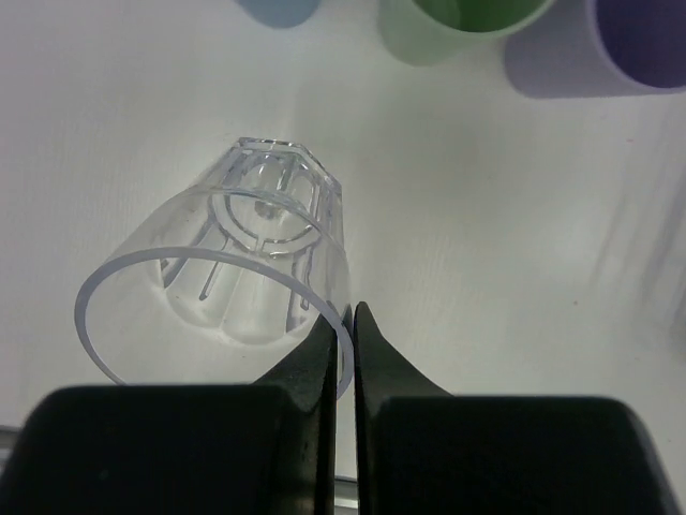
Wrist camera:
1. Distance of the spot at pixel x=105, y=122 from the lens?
Approximately 30.9cm.
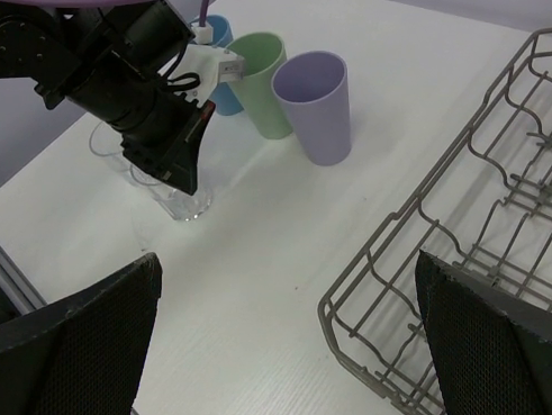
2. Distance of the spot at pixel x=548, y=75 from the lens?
Approximately 50.5cm.
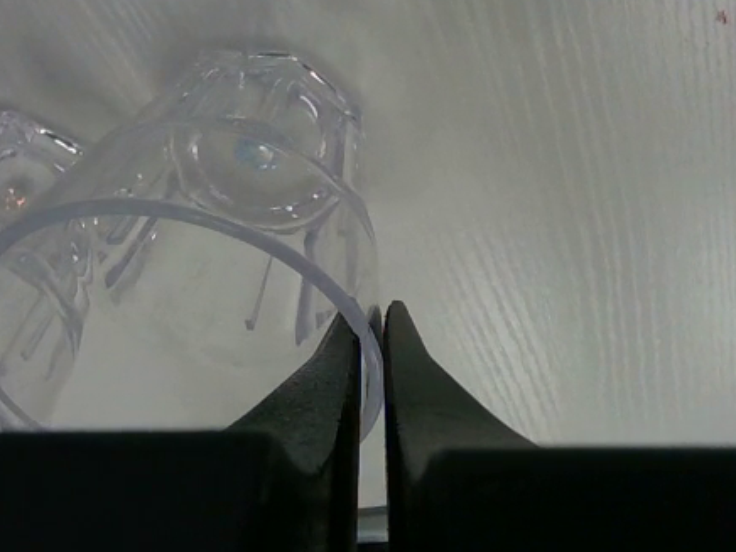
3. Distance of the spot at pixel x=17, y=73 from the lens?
Approximately 19.4cm.
